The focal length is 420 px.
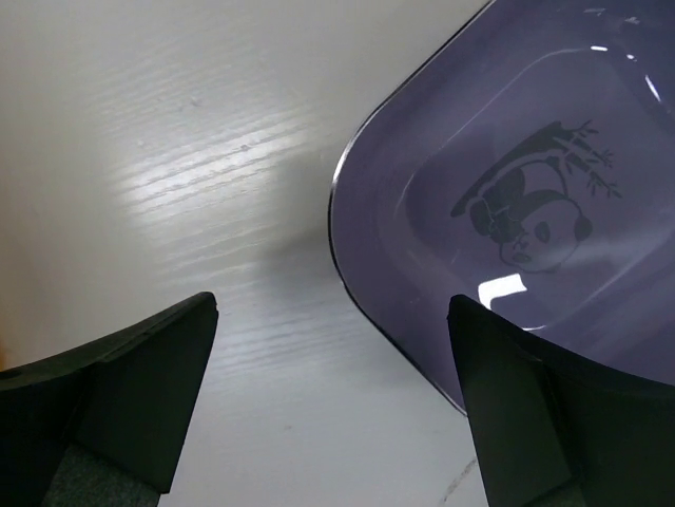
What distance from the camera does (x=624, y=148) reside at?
0.149 metres

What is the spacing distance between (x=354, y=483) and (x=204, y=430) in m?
0.079

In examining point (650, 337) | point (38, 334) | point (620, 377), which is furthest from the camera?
point (38, 334)

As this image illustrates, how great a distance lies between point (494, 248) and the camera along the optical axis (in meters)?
0.163

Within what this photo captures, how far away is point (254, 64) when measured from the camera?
150 millimetres

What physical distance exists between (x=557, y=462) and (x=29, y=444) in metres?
0.086

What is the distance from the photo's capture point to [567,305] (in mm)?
168

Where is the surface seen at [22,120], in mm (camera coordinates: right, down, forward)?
(-129, -51, 162)

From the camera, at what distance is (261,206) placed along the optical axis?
166mm

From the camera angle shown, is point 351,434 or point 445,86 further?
point 351,434

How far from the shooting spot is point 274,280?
17.5 centimetres

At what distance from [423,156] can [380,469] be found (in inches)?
5.92

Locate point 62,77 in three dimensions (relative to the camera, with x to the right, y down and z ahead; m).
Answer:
(-0.109, -0.066, 0.156)

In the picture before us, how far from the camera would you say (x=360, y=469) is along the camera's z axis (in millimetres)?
202

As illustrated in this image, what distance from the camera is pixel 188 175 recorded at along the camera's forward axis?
16.4 cm

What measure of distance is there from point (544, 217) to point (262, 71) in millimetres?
120

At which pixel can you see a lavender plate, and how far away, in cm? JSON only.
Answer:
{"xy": [528, 212], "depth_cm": 15.8}

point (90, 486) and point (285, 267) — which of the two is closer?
point (90, 486)
